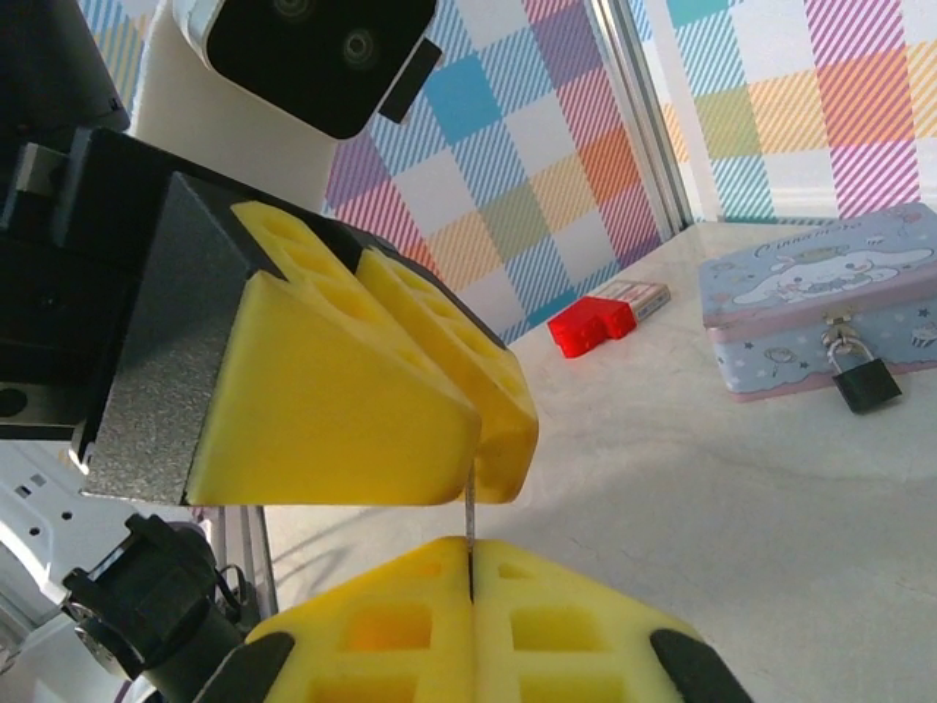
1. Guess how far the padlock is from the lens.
39.5cm
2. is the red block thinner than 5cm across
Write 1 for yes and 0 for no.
0
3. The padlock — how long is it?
5.2cm
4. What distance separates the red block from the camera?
63.7cm
